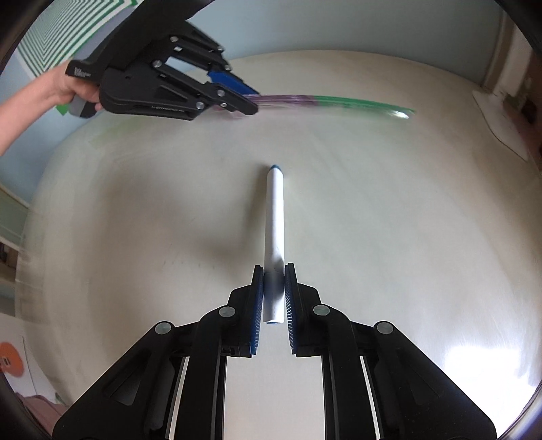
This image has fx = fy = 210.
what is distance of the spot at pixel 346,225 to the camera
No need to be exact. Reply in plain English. Close to 6 inches.
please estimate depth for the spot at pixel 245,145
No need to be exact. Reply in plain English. Somewhere near 8 inches.
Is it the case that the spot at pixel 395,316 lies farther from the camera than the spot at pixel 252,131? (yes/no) no
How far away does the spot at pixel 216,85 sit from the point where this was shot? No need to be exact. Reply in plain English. Somewhere near 5 inches.
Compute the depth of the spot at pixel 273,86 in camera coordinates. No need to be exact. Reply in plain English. Somewhere near 9 inches.
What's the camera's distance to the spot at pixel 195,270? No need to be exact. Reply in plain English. About 6 inches from the camera.
